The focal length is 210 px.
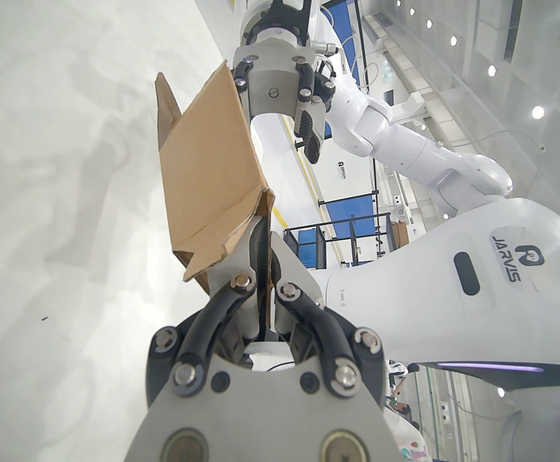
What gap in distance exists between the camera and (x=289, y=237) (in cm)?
239.9

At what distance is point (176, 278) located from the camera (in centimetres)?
30.4

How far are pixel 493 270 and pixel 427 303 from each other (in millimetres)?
106

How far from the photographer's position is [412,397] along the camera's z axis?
410.6 centimetres

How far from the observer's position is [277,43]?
0.172 meters

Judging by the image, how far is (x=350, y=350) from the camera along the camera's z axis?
0.067m

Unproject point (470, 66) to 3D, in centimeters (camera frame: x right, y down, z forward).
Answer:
(367.3, -304.4, 336.2)

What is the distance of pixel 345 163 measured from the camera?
11.446ft

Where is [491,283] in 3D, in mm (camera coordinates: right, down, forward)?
(310, 68, 268)

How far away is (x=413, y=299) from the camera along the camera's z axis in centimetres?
36.0

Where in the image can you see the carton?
(205,175)

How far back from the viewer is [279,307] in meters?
0.087

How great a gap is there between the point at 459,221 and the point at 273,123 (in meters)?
2.782

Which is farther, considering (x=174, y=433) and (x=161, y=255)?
(x=161, y=255)

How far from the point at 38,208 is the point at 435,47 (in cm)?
663.1

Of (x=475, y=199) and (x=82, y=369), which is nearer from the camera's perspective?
(x=82, y=369)

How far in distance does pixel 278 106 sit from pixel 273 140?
2658 millimetres

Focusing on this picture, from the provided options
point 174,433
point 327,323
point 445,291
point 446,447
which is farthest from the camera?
point 446,447
